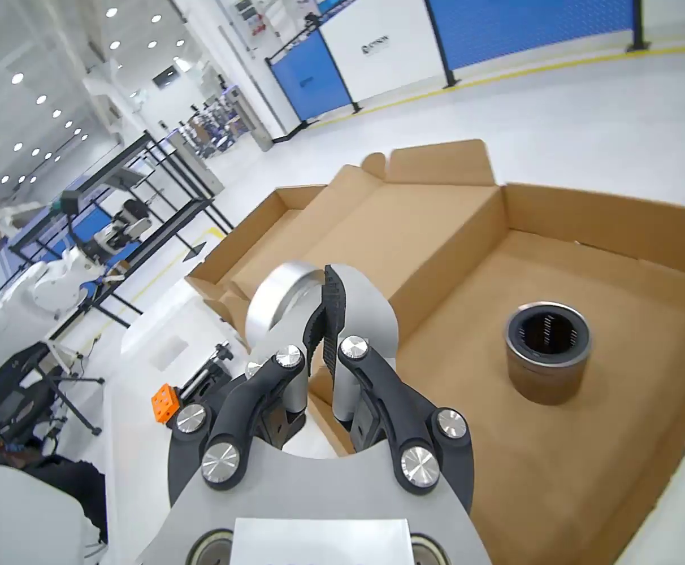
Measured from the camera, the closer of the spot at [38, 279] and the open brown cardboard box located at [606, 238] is the open brown cardboard box located at [606, 238].
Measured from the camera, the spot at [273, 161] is 380.3 centimeters away.
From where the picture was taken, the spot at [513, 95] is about 186.0 centimeters away.
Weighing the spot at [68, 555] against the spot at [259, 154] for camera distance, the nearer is the spot at [68, 555].
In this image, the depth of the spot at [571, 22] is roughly 170.2 centimeters.
